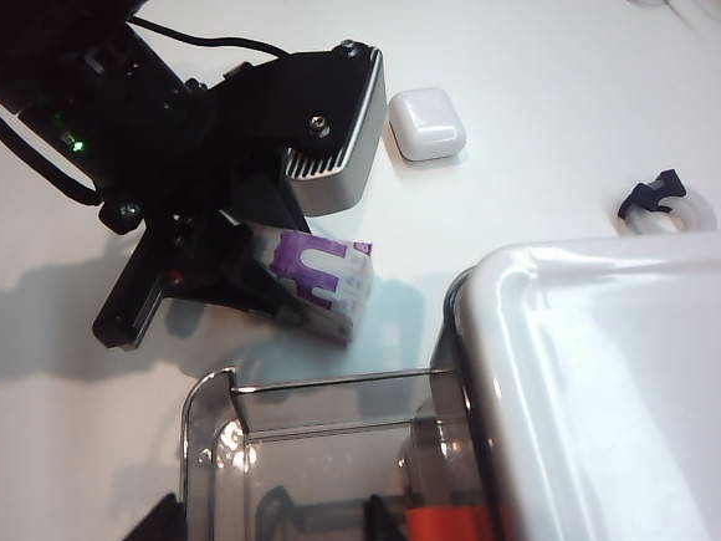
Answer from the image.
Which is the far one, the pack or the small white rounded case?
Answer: The small white rounded case.
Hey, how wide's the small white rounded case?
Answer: Roughly 1.8 inches.
